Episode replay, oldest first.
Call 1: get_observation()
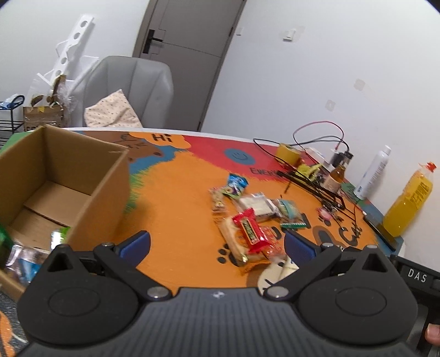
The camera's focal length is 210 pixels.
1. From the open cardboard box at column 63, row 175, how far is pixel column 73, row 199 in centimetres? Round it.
4
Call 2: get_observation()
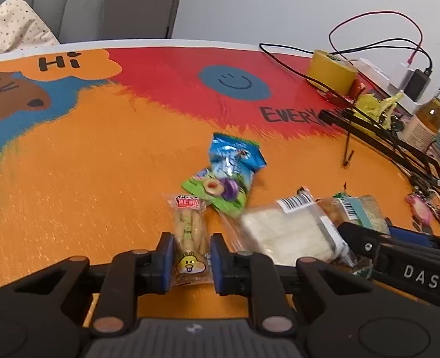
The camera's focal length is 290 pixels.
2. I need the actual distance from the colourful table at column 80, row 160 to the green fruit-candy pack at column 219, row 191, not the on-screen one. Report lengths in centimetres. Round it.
11
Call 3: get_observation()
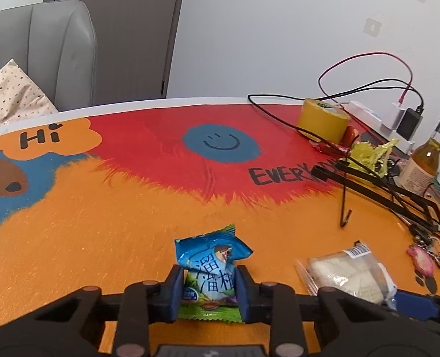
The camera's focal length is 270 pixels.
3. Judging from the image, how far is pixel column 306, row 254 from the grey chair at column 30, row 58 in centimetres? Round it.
93
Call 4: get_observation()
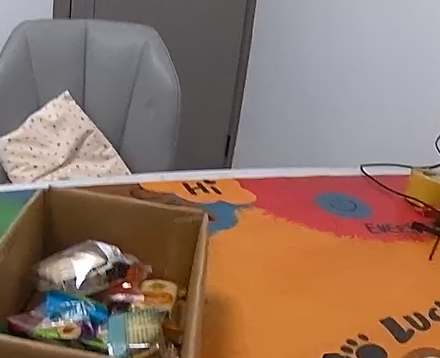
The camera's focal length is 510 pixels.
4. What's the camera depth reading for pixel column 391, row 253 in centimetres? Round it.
68
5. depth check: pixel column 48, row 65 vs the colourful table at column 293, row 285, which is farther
pixel column 48, row 65
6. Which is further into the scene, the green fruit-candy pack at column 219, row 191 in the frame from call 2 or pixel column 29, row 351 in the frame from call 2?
green fruit-candy pack at column 219, row 191 in the frame from call 2
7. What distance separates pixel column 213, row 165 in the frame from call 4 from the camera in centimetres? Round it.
257
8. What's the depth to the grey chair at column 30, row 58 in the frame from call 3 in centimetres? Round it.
66
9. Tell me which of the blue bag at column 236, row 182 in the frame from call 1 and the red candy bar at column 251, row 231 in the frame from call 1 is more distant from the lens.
blue bag
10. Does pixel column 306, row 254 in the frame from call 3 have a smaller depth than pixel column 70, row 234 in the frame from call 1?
Nope.
